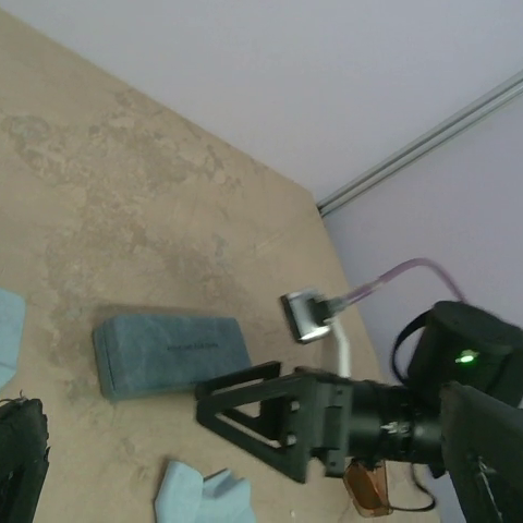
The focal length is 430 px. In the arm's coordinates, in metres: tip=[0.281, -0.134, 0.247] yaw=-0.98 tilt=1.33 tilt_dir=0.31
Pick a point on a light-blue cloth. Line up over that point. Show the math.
Light-blue cloth: pixel (190, 498)
Where the gripper would land: left of the image
Error right in the image ≈ 0.182 m
Error up in the image ≈ 0.055 m
Image right, in the arm's axes = (cos(yaw), sin(yaw)) = (cos(-0.98), sin(-0.98)) = (0.557, -0.830)
Image up, in the arm's axes = (-sin(yaw), cos(yaw)) = (0.830, 0.557)
Move = error right × image right + error up × image up = 0.182 × (0.557, -0.830) + 0.055 × (0.830, 0.557) = (0.147, -0.120) m
New position = tip + move = (0.281, -0.134) + (0.147, -0.120) = (0.428, -0.254) m
Distance to move = √(0.147² + (-0.120)²) = 0.190 m
Lined up already (within 0.02 m)? 0.190 ≥ 0.02, so no
